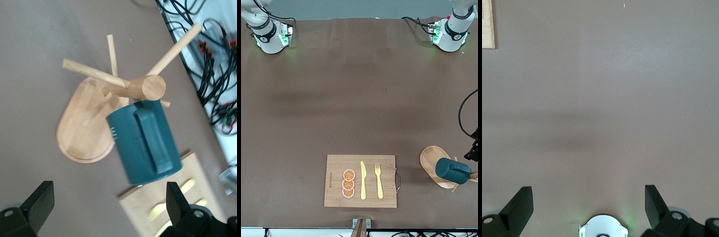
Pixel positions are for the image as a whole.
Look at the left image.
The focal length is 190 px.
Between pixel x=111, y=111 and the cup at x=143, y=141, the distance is 24.7 cm.
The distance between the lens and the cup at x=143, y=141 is 22.1 cm.
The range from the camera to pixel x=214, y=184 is 56.2 cm.
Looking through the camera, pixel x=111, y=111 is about 46.0 cm away.
